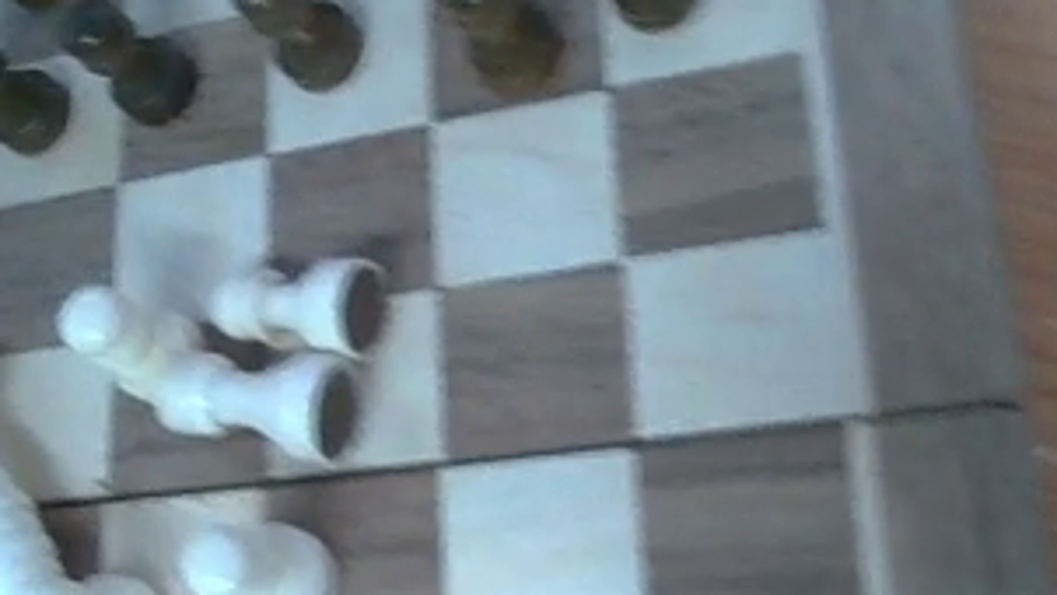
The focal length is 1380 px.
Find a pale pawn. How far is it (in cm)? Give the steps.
Pixel: (330, 306)
Edges: (208, 308), (386, 308)
Apparent size = 386 - 208 = 178 px
Actual size ≈ 3.0 cm
Distance = focal length · actual size / apparent size = 1380 · 3.0 / 178 = 23.3 cm
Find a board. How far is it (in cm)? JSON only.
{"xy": [680, 516], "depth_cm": 20.0}
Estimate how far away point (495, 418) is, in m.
0.214
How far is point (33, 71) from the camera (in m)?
0.254
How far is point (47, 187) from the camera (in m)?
0.258
